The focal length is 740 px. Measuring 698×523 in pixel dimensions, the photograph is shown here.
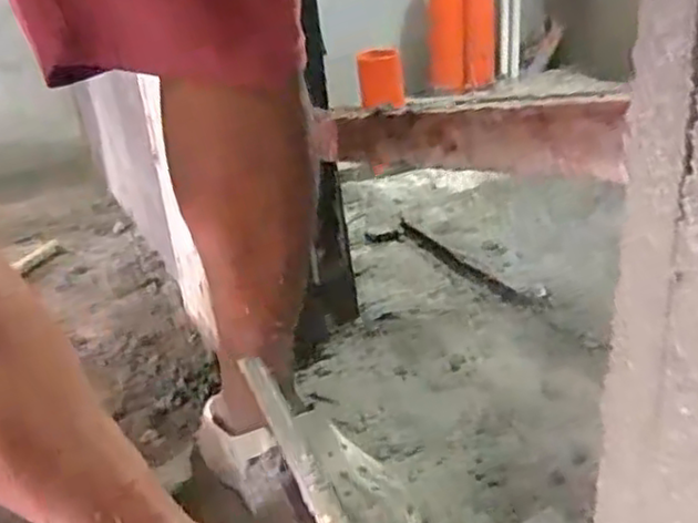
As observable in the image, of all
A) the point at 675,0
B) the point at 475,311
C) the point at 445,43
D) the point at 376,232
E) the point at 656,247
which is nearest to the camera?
the point at 675,0

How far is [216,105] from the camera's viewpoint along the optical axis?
0.521 metres

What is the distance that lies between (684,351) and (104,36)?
419mm

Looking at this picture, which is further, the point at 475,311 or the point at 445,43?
the point at 445,43

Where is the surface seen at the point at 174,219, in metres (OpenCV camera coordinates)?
(-0.222, -0.053, 0.939)

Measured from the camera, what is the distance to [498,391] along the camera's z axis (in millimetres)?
789

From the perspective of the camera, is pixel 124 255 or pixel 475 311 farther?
pixel 124 255

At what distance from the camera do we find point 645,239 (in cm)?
22.3

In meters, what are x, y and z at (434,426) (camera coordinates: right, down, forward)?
(0.088, 0.168, 0.755)

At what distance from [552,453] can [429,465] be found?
115 millimetres

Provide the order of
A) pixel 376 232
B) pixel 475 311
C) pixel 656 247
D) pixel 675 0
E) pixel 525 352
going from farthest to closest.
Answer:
1. pixel 376 232
2. pixel 475 311
3. pixel 525 352
4. pixel 656 247
5. pixel 675 0

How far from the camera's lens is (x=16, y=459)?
328mm

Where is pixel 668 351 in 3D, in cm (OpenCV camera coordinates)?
(9.9, 2.8, 22.8)

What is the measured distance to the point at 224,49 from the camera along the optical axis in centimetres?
48.6

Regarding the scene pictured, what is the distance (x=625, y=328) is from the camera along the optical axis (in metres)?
0.240

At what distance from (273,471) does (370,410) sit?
0.324m

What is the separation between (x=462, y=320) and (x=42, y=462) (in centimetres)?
66.3

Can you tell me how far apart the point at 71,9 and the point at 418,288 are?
0.654 metres

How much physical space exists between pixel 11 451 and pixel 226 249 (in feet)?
0.935

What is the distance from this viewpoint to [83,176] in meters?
1.618

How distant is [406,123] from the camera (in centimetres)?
55.9

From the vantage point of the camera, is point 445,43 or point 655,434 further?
point 445,43

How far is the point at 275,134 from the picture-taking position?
527 millimetres
